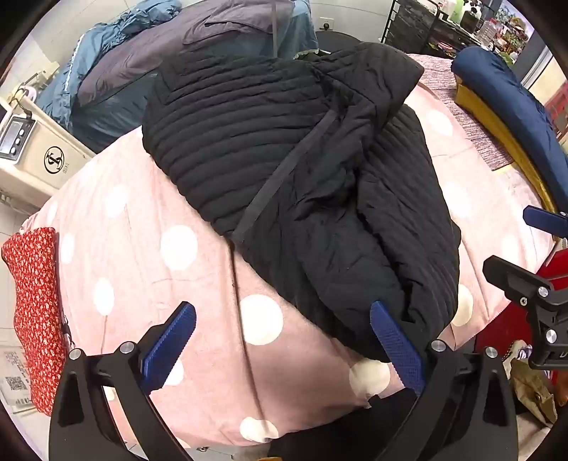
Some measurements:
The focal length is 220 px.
### Estimate the distance that separates the point at column 140, row 293 and the point at column 321, row 57. (in cm) Number only.
44.0

### Give me the range from the camera to the point at column 204, row 290. (in cm) Number only.
27.6

### The point at column 140, row 293 and the point at column 387, row 89: which is further from the camera?
point at column 140, row 293

